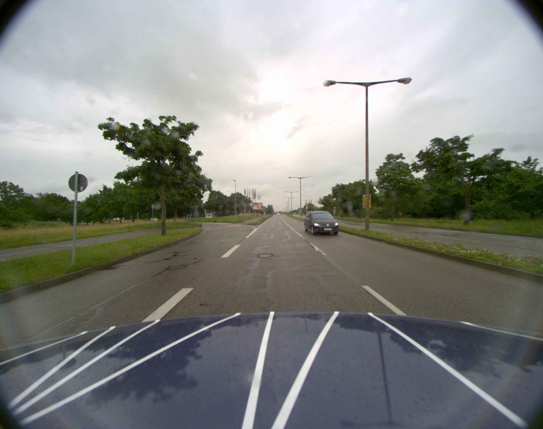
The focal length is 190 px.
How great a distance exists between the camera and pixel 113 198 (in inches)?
2150

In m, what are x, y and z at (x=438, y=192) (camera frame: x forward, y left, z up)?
(44.26, -38.55, 5.57)

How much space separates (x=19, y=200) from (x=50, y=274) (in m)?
84.1

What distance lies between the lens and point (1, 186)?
54127 mm

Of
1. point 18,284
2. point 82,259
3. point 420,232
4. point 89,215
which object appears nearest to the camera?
point 18,284

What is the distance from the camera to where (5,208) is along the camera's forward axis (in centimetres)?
4627

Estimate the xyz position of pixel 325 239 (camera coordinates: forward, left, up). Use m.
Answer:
(12.16, -3.35, -1.43)

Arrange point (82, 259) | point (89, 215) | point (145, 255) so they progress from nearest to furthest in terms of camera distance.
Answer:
point (82, 259) → point (145, 255) → point (89, 215)

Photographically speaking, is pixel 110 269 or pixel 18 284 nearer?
pixel 18 284

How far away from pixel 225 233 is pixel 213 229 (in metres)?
6.54

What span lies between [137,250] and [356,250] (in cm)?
999

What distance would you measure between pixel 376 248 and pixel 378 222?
27033 mm

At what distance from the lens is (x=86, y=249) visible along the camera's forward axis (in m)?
8.74

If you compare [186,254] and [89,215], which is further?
[89,215]

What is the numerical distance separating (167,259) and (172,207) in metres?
31.3

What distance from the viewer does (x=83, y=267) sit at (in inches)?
235

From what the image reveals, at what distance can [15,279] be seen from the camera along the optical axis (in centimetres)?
471

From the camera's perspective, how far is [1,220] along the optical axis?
4249 centimetres

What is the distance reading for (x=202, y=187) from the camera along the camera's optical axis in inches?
1348

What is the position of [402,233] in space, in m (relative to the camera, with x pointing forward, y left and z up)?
(15.24, -10.42, -1.33)

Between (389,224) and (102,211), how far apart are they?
82079mm

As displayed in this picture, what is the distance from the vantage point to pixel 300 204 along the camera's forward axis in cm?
4562

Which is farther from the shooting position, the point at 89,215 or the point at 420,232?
the point at 89,215
